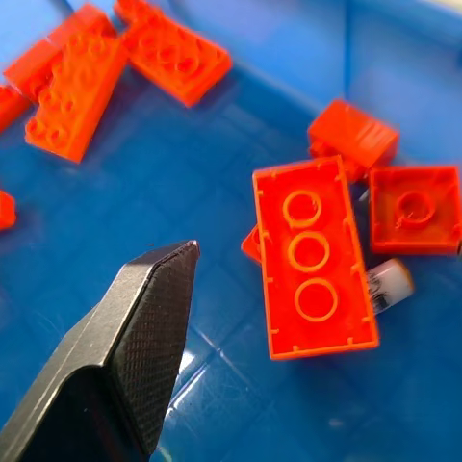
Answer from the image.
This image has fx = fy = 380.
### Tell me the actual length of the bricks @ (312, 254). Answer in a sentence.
Along its longest axis, the bricks @ (312, 254) measures 6.4 centimetres.

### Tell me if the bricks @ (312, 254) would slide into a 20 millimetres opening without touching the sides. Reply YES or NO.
NO

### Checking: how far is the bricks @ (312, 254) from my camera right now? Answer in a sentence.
From the viewpoint of this photo, the bricks @ (312, 254) is 12.9 centimetres away.

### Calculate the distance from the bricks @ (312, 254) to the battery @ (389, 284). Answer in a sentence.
The actual distance between the bricks @ (312, 254) and the battery @ (389, 284) is close to 3.0 centimetres.

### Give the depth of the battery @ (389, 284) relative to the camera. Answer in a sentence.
The estimated depth of the battery @ (389, 284) from the camera is 13.3 centimetres.

